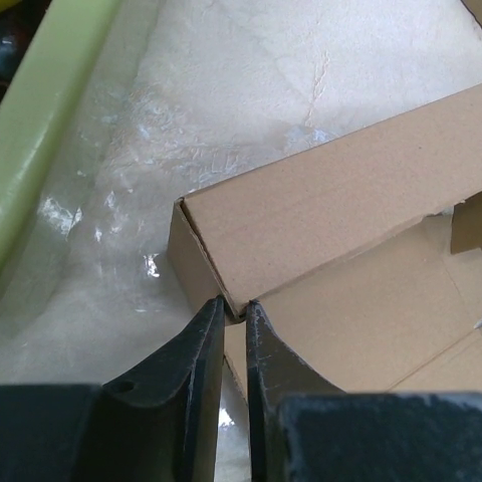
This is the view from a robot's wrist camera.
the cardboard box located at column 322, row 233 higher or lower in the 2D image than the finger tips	Higher
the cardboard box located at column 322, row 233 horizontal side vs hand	Right
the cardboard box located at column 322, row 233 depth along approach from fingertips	1.0 inches
